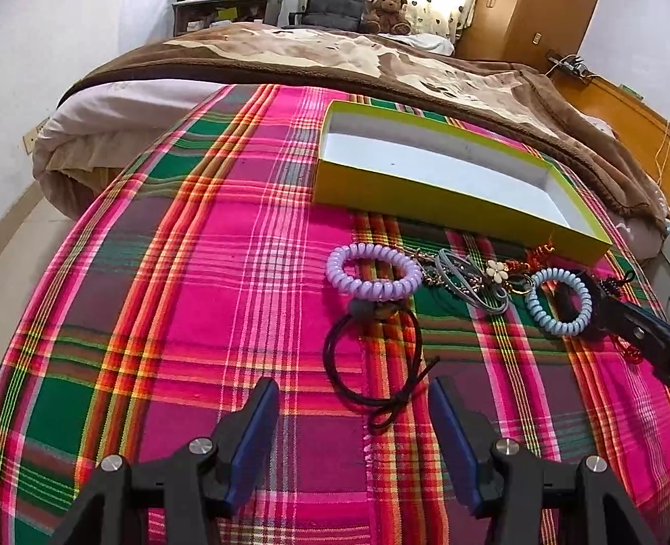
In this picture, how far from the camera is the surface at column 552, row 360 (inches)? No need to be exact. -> 6 inches
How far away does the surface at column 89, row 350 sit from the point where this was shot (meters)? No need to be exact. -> 0.12 meters
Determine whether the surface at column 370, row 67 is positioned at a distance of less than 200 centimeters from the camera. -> Yep
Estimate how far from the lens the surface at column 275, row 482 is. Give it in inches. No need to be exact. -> 4 inches
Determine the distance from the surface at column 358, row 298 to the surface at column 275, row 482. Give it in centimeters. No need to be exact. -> 9 centimeters
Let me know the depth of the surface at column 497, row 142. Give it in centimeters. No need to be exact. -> 31 centimeters
